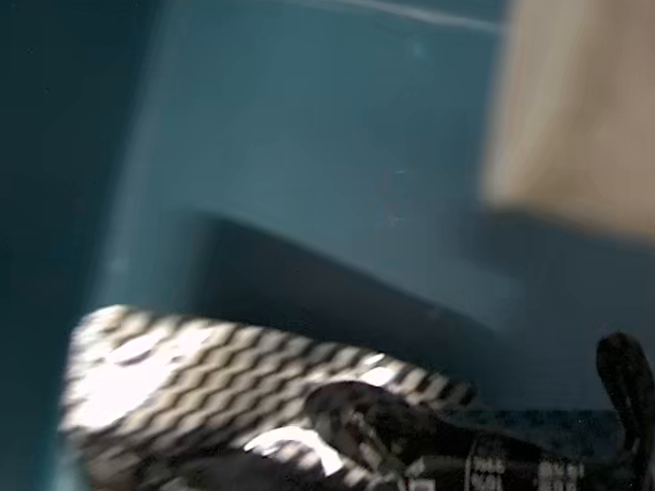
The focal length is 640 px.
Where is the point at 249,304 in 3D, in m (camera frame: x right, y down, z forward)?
(-0.014, 0.011, 0.141)

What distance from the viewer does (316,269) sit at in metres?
0.138

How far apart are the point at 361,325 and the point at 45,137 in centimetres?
6.5

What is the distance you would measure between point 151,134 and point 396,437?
0.272ft

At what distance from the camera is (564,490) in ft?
0.271

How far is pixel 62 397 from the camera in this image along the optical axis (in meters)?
0.150

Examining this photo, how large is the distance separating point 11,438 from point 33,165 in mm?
48

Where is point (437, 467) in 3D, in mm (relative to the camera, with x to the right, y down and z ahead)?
(15, 28, 88)

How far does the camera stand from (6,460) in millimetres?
142

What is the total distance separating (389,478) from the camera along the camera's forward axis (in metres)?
0.092

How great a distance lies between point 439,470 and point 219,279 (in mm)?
69

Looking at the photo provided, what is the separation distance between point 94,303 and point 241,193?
35mm

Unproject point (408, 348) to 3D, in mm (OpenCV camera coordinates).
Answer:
(17, 19, 132)

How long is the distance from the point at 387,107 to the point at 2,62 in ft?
0.214

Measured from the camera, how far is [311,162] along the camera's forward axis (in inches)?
5.47

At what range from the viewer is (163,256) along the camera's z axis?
14.6 centimetres

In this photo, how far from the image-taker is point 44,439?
14.9cm

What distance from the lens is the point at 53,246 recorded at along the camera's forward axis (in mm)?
139
